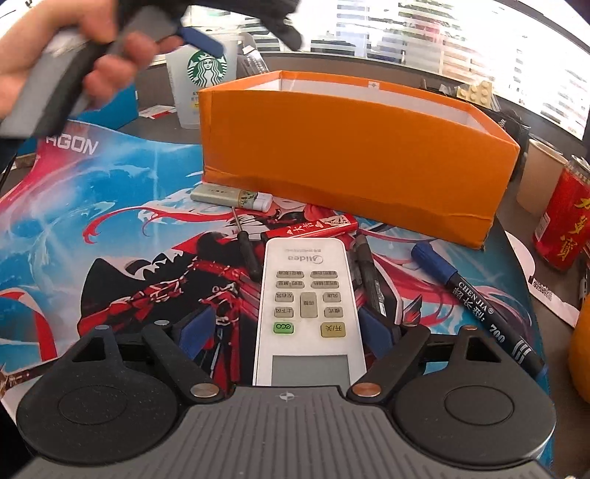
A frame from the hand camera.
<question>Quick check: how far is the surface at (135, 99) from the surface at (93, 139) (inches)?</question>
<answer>9.6 in</answer>
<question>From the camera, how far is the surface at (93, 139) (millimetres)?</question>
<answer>400 mm</answer>
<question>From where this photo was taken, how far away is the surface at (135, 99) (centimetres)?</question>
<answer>56.4 cm</answer>
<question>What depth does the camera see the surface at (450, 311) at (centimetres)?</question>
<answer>16.4 cm</answer>
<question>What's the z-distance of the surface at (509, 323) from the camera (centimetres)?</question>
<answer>14.9 cm</answer>
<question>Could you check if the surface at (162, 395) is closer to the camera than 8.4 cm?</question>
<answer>Yep</answer>
